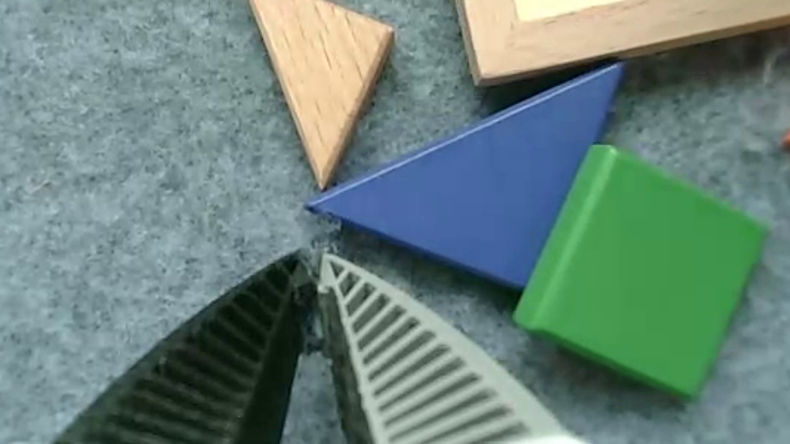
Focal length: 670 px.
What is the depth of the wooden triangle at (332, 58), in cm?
13.5
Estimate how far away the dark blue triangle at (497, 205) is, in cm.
12.4
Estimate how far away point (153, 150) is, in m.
0.142
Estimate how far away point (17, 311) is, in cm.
14.1
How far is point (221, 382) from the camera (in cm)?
9.3
